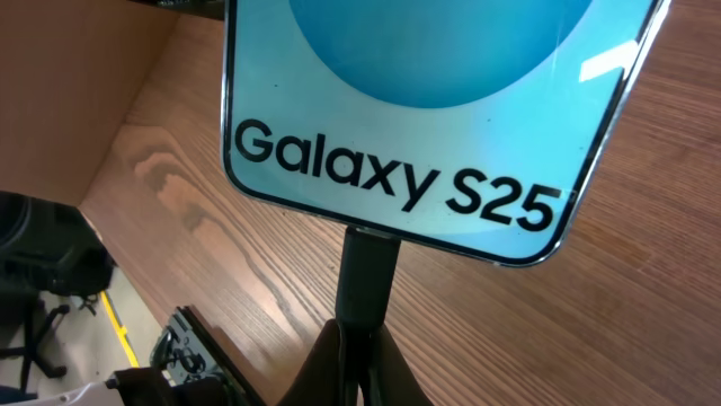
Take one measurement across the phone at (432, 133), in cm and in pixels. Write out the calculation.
Physical size ≈ 7.2 cm
Opposite edges: (222, 133), (608, 133)
Size in pixels = 608 − 222 = 386 px
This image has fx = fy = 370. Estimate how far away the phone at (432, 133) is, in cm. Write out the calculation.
Depth = focal length × physical size / size in pixels = 370 × 7.2 / 386 = 6.9 cm
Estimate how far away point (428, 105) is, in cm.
6.5
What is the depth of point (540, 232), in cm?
6.8
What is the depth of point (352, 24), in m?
0.064
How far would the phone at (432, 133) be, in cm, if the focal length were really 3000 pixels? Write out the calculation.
Depth = focal length × physical size / size in pixels = 3000 × 7.2 / 386 = 56.0 cm
